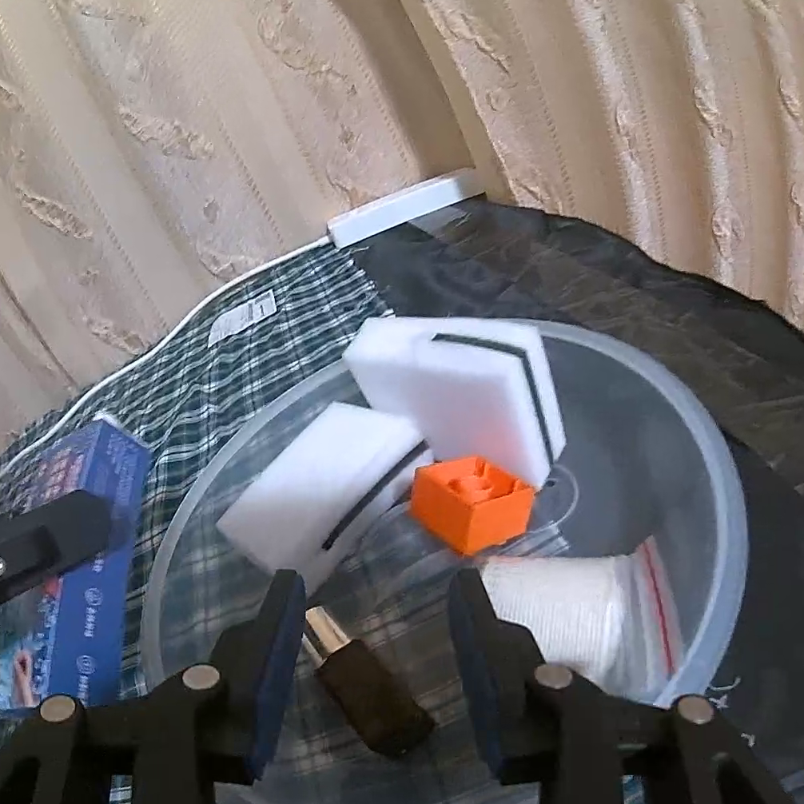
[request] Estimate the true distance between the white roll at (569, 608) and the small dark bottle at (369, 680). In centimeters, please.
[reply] 6.4
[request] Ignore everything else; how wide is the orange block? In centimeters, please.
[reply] 4.5
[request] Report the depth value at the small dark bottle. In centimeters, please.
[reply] 14.0
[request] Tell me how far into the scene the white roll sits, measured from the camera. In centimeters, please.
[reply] 11.5
